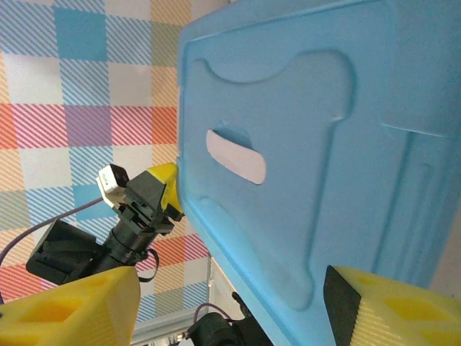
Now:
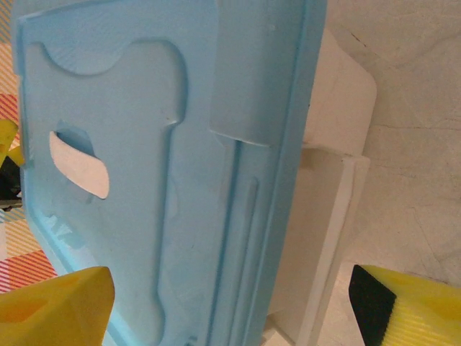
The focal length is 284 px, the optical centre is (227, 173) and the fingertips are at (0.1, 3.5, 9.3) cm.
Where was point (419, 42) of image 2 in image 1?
out of view
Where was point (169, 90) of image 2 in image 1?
[338, 90]
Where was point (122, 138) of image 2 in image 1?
[284, 132]
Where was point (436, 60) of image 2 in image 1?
out of view
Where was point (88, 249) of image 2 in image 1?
[238, 225]
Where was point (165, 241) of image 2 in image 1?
[320, 220]
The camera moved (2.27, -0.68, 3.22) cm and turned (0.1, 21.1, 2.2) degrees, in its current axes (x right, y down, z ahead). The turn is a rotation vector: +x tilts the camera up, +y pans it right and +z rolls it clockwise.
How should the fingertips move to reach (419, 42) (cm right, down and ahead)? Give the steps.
Match in image 1: out of view, so can't triangulate
Depth ≈ 20.1 cm
Right of the camera ≈ 13.8 cm
Down from the camera ≈ -9.4 cm
From the fingertips = (right, down, depth) − fingertips = (13.8, -9.4, 20.1) − (0.1, 3.5, 9.3) = (13.7, -12.9, 10.8) cm
If I closed now, would that point be between the fingertips? no
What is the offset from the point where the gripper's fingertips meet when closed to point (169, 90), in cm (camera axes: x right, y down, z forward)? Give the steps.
Match in image 1: (338, 90)
Lens distortion: small
Corrected for the turn = (338, 90) rotated by (-0.1, -21.1, -2.2) degrees = (225, 94)
Parallax in x = 225 − 169 = 56 px
Pixels from centre = 225 − 227 = -2 px
Depth = (focal length × move right − pixels from centre × move ahead) / parallax = (284 × 2.27 − (-2) × 3.22) / 56 = (644.68 − (-6.44)) / 56 = 651.12 / 56 = 11.6 cm
Right of the camera = (x − centre x) × depth / focal length = (169 − 227) × 11.6 / 284 = -2.4 cm
Down from the camera = (y − centre y) × depth / focal length = (90 − 173) × 11.6 / 284 = -3.4 cm
From the fingertips = (right, down, depth) − fingertips = (-2.4, -3.4, 11.6) − (0.1, 3.5, 9.3) = (-2.5, -6.9, 2.3) cm
If I closed now, would that point be between the fingertips? no
